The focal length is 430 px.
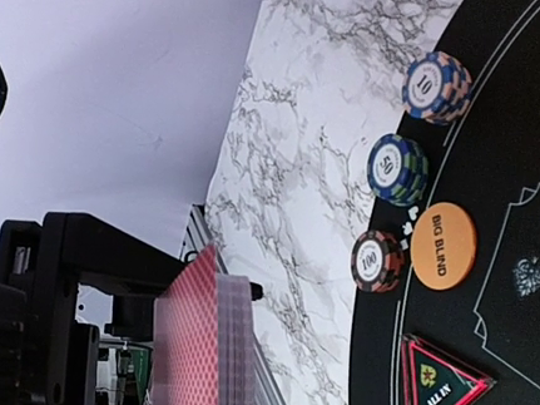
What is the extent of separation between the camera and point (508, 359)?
182mm

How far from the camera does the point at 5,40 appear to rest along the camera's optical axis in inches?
19.54

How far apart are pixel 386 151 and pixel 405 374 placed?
0.135m

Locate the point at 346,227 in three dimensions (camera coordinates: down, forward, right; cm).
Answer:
(1.9, 32.9, 5.9)

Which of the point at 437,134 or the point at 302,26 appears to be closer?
the point at 437,134

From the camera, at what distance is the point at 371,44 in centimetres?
32.2

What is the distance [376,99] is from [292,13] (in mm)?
207

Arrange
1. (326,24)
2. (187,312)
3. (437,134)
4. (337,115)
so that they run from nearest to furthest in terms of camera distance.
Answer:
(187,312) → (437,134) → (337,115) → (326,24)

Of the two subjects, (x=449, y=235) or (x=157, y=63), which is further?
(x=157, y=63)

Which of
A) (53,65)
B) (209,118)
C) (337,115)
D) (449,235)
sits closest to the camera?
(449,235)

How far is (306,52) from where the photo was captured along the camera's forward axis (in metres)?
0.420

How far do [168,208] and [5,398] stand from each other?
68.4cm

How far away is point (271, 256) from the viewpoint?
43.8cm

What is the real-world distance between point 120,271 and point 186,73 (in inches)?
20.50

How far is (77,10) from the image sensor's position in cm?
51.3

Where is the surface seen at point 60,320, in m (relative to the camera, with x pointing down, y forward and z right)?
(0.042, 0.138, -0.074)

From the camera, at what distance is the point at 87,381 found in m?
0.168

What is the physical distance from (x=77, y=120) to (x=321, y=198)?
422 millimetres

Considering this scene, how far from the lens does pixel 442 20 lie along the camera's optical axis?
0.253m

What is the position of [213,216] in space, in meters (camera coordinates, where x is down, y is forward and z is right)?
(0.020, 0.618, -0.081)

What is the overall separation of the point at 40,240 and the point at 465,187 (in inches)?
8.33

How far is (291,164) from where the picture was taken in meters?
0.423
